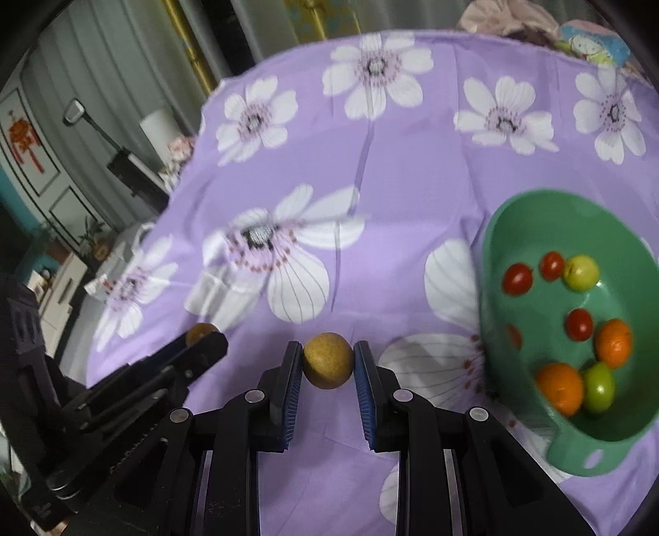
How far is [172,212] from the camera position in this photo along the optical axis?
47.4 cm

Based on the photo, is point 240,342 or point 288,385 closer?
point 288,385

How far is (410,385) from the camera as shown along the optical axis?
0.541ft

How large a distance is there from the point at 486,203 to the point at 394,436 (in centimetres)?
27.5

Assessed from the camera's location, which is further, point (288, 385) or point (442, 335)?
point (442, 335)

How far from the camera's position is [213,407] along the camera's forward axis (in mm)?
196

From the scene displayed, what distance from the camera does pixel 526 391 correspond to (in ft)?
0.274

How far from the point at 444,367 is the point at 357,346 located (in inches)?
3.27

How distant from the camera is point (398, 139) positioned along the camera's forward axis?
0.386m

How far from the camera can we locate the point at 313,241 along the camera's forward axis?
0.838ft

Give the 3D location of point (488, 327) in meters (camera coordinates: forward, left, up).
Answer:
(0.126, -0.093, -0.026)

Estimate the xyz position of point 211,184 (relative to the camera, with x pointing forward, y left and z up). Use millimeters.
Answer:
(479, 253, 211)

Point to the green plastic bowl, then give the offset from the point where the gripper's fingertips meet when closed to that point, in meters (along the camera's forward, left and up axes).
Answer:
(531, 230), offset (0.037, -0.175, 0.082)

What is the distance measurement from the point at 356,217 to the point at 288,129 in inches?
14.59

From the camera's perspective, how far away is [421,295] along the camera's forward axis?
0.645ft

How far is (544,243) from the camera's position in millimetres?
171

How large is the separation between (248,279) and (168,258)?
0.205 m

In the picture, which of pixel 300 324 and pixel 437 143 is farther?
pixel 437 143
